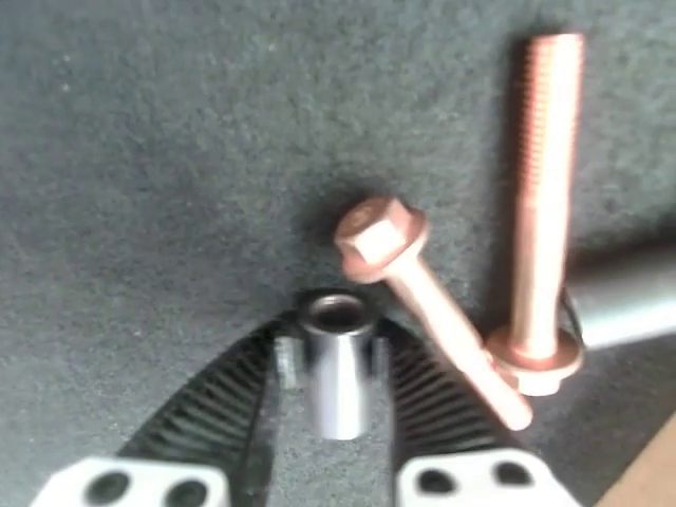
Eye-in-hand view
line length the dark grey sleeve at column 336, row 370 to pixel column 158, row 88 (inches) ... 3.2
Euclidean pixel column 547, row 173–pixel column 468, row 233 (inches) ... 1.1
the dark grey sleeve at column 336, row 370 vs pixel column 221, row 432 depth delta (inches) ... 1.2
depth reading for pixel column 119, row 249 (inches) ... 5.4
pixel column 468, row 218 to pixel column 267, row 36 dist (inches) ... 2.6
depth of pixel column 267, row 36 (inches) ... 4.3
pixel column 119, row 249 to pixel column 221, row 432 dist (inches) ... 2.8
